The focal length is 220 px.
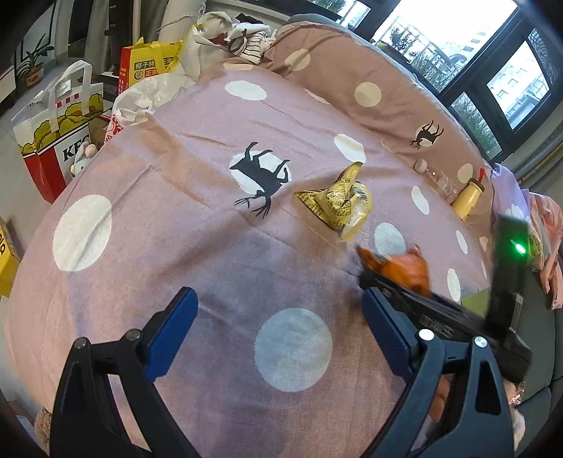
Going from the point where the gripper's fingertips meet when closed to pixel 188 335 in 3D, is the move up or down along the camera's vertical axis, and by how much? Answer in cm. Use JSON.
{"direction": "down", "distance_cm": 3.5}

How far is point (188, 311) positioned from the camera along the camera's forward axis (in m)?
0.10

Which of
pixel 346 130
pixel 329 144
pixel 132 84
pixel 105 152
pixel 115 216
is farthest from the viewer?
pixel 132 84

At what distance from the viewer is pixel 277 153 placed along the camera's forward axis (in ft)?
0.81

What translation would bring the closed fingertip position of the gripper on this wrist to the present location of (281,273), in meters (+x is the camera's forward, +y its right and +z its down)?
(0.046, 0.000, 0.001)

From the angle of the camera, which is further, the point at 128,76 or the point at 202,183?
the point at 128,76

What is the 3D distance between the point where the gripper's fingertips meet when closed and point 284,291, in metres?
0.04

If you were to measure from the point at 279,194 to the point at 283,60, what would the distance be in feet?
1.33

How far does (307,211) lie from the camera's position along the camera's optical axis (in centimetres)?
22.3

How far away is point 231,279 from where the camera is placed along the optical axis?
0.15 m

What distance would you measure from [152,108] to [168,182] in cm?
36.4

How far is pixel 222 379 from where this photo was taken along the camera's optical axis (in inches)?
4.59

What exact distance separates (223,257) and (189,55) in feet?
1.59

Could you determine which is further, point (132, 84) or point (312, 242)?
point (132, 84)

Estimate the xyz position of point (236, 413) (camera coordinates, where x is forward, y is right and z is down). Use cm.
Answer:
(10.6, -3.1, 12.5)

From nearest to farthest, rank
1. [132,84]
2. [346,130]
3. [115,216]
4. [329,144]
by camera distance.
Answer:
[115,216] → [329,144] → [346,130] → [132,84]

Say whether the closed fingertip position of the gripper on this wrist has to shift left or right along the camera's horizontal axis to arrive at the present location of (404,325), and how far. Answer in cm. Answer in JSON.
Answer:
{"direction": "right", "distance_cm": 5.2}

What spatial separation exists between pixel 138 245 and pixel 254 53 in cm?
48.4

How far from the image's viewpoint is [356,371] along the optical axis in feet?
0.52

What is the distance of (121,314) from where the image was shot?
10.6 centimetres

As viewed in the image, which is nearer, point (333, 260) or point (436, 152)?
point (333, 260)

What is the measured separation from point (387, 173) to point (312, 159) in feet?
0.58

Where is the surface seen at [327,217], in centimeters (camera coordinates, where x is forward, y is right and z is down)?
(21.9, 4.6, -1.3)

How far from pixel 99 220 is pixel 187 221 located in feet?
0.25

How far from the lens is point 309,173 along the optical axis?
0.831 feet

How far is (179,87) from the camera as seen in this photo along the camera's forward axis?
1.203 feet

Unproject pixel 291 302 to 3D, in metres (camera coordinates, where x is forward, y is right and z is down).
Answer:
(0.168, 0.008, 0.058)
